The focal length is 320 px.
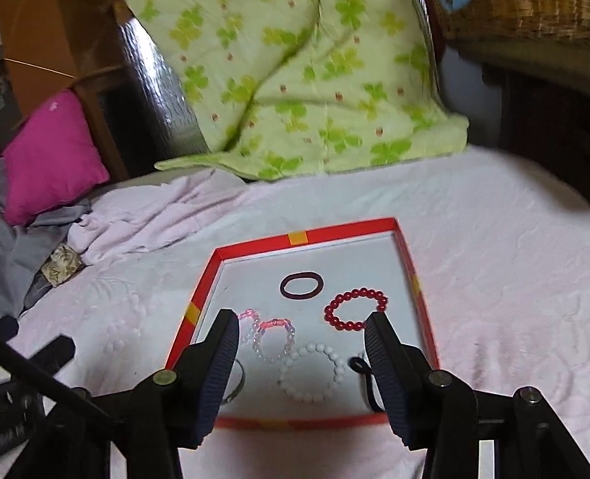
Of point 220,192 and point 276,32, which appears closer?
point 220,192

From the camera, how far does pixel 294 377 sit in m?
0.288

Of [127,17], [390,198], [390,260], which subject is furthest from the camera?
[127,17]

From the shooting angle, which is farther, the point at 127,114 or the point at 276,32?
the point at 127,114

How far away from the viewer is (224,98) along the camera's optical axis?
0.854m

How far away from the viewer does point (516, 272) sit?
316mm

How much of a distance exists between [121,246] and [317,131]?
0.559 metres

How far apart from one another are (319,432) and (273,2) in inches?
37.56

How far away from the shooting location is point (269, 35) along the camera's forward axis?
750 mm

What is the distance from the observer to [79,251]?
67.9 cm

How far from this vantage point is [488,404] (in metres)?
0.067

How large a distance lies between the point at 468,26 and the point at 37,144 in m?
1.179

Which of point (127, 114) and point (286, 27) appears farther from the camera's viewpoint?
point (127, 114)

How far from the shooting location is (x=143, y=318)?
428mm

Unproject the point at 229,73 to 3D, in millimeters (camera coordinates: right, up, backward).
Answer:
(-192, 483, -820)

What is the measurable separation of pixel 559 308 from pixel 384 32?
826mm

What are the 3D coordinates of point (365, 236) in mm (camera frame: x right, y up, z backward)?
(97, 4, -434)

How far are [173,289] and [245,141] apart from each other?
0.585m

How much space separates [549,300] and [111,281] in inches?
27.93

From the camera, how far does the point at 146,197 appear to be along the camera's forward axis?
0.685 m

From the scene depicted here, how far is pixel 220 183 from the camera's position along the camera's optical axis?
70.3cm

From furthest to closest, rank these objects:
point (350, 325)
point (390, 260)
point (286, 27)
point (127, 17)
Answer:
point (127, 17), point (286, 27), point (390, 260), point (350, 325)

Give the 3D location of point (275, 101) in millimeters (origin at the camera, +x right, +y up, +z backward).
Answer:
(-56, 389, -837)
